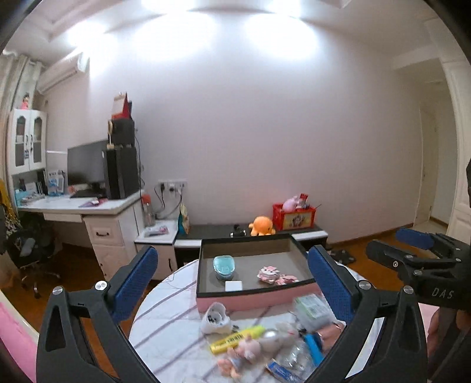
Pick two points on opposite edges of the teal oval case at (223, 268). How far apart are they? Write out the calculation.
True size ~ 5.2 cm
Opposite edges: (213, 269), (235, 267)
Apparent size = sqrt((235 - 213)**2 + (269 - 267)**2) = 22 px
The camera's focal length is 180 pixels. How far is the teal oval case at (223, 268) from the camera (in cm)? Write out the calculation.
Depth = focal length * true size / apparent size = 180 * 5.2 / 22 = 42.5 cm
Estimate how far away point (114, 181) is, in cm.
107.5
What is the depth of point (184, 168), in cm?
143.5
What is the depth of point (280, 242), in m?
0.54
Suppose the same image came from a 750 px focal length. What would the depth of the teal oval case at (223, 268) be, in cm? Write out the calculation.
Depth = focal length * true size / apparent size = 750 * 5.2 / 22 = 177.3 cm
